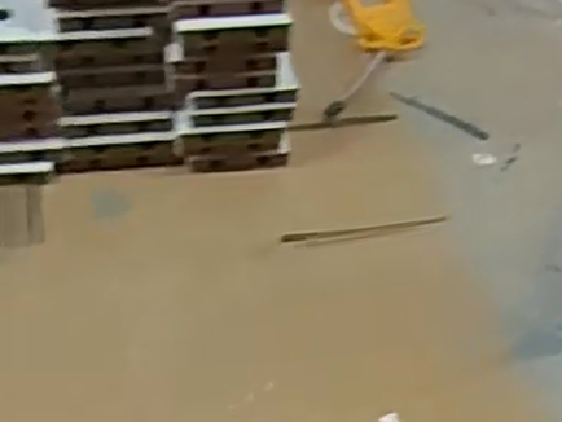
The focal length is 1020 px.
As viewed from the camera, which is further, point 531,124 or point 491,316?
point 531,124

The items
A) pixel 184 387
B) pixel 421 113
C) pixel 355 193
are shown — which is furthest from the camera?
pixel 421 113

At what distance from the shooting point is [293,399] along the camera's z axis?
56.4cm

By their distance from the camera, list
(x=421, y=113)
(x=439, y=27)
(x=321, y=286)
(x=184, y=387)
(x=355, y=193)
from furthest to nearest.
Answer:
(x=439, y=27), (x=421, y=113), (x=355, y=193), (x=321, y=286), (x=184, y=387)

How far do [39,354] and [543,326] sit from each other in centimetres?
30.2

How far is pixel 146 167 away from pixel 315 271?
14.7 cm

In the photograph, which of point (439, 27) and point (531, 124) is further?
point (439, 27)

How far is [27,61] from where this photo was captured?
0.65 m

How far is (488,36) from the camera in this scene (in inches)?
33.48

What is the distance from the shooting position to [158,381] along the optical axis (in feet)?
1.88

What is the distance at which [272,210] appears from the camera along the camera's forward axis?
68.1 cm

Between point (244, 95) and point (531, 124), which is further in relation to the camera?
point (531, 124)

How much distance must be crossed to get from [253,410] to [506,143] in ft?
1.02

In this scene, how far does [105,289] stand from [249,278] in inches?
3.45

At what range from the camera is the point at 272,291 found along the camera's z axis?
2.052 feet

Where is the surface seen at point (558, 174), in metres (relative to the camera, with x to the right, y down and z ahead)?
(0.199, -0.027, 0.723)

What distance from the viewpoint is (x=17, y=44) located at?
0.65 metres

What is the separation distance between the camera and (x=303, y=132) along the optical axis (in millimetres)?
744

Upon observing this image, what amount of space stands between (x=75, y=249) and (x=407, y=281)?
0.687 ft

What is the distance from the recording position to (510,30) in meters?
0.86

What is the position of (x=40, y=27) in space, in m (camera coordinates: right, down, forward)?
(-0.148, -0.113, 0.652)

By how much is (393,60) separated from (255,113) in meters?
0.18

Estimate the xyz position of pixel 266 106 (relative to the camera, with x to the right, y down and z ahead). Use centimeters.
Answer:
(-1.0, -6.9, 68.7)
